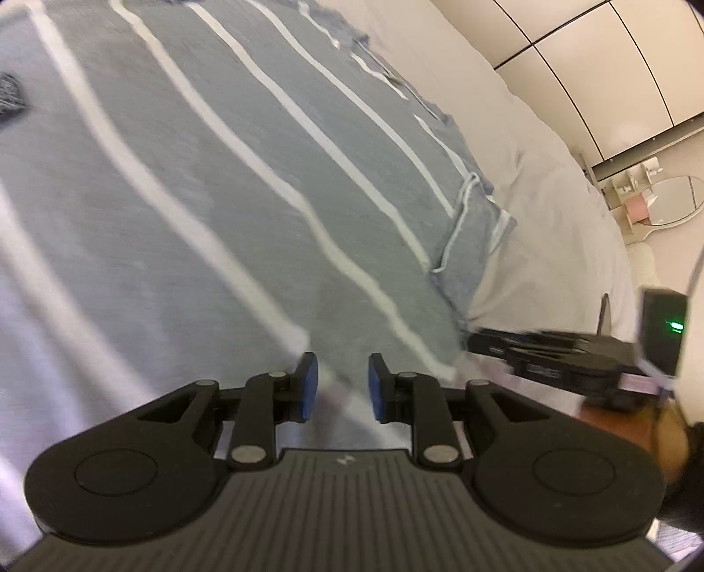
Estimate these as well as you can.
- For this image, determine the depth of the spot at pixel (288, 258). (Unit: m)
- 0.188 metres from the camera.
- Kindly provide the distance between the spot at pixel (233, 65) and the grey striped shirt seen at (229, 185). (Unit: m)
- Approximately 0.128 metres.
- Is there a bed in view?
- yep
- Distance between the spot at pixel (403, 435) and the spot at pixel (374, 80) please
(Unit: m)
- Roughly 0.343 metres.
